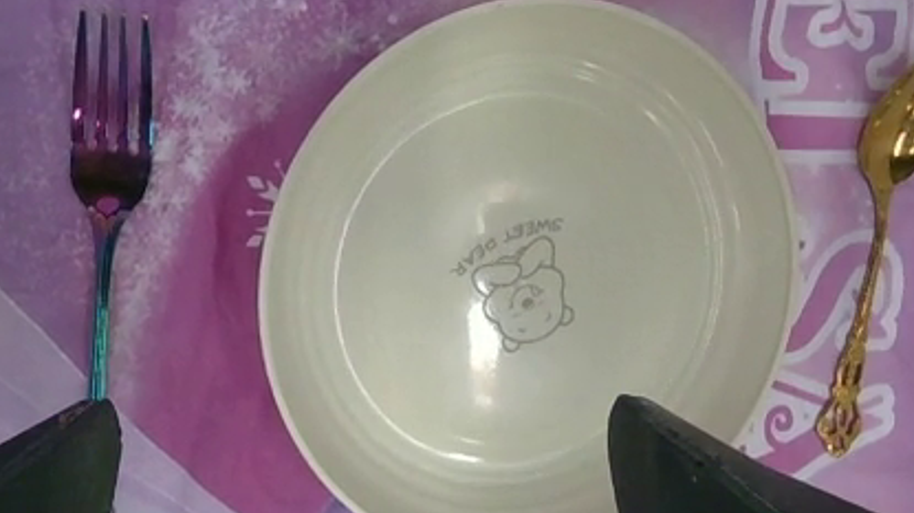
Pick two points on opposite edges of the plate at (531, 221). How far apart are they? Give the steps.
True size ≈ 19.9 cm
Edges: (309, 461), (739, 90)
Size in pixels = √((739 − 309)² + (461 − 90)²) = 568 px
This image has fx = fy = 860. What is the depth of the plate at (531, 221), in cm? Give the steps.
Depth = focal length × true size ÷ size in pixels = 860 × 19.9 ÷ 568 = 30.1 cm
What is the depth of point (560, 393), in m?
0.328
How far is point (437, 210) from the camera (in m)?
0.303
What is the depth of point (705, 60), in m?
0.294
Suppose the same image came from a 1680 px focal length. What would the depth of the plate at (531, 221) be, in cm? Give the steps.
Depth = focal length × true size ÷ size in pixels = 1680 × 19.9 ÷ 568 = 58.9 cm
